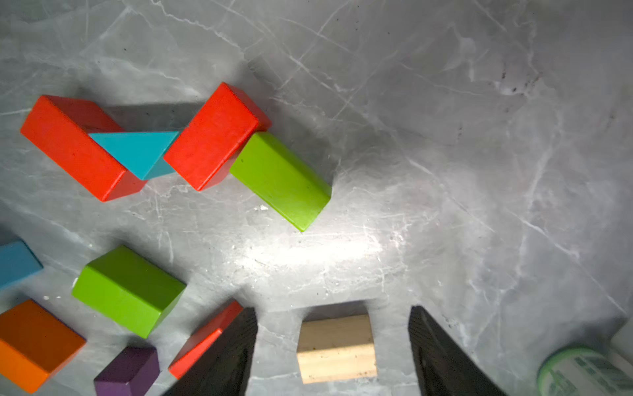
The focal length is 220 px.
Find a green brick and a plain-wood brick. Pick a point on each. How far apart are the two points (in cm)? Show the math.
Green brick: at (280, 179), depth ≈ 13.8 cm
Plain-wood brick: at (335, 345), depth ≈ 17.1 cm
Difference across the image ≈ 12.3 cm
Depth difference = 17.1 - 13.8 = 3.3 cm
Straight-line distance = √(difference across the image² + depth difference²) = √(12.3² + 3.3²) = 12.7 cm
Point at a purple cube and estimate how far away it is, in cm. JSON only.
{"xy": [126, 369], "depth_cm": 18.8}
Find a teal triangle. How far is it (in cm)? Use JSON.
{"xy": [137, 150], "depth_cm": 13.6}
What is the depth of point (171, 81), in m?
0.15
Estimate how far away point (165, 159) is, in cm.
13.7
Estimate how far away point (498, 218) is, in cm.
17.2
